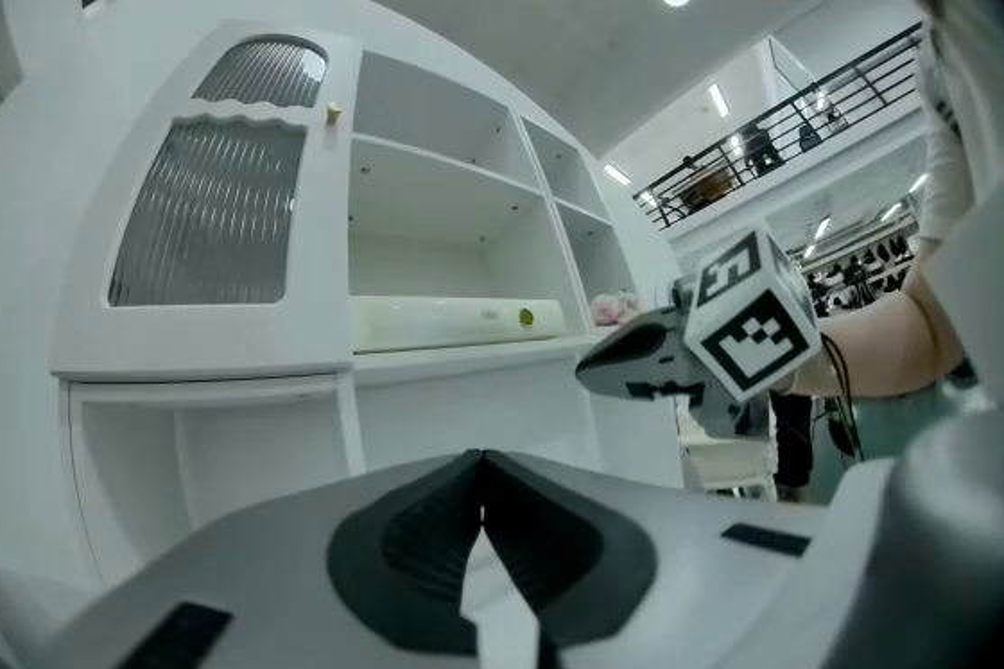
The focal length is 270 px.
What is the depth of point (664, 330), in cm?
21.7
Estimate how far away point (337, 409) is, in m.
0.225
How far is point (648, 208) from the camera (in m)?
4.198
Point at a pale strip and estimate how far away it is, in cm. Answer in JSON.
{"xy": [441, 325], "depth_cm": 30.1}
